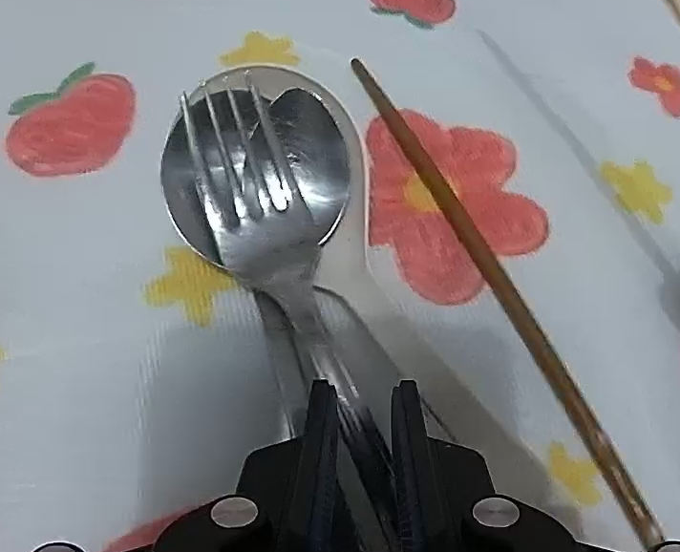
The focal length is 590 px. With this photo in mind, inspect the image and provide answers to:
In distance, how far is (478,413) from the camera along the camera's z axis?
0.145 m

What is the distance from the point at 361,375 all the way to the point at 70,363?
0.257ft

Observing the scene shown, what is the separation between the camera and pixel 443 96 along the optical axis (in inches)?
7.75

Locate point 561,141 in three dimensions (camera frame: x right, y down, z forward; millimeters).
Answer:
(77, -46, 190)

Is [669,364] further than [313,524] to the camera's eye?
Yes

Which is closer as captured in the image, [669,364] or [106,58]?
[669,364]

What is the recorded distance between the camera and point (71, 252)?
16.1 cm

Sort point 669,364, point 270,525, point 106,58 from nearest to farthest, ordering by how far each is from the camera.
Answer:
1. point 270,525
2. point 669,364
3. point 106,58

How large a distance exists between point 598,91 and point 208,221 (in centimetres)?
15.7

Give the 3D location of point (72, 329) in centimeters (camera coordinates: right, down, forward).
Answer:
(-7.4, 1.5, 15.0)

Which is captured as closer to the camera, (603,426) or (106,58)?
(603,426)

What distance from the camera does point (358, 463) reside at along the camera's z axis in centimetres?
13.4

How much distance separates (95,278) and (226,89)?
0.065 metres

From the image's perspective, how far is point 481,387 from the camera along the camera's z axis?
149 millimetres

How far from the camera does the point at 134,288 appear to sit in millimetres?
157

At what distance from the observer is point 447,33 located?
0.702 feet

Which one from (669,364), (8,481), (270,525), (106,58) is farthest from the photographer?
(106,58)

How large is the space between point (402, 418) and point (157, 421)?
0.220 feet

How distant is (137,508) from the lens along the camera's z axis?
13.0 cm

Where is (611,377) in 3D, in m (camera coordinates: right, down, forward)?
(0.076, 0.029, 0.151)

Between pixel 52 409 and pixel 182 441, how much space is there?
3.7 centimetres

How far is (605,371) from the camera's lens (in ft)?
0.497

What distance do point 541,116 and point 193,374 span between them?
0.146 m
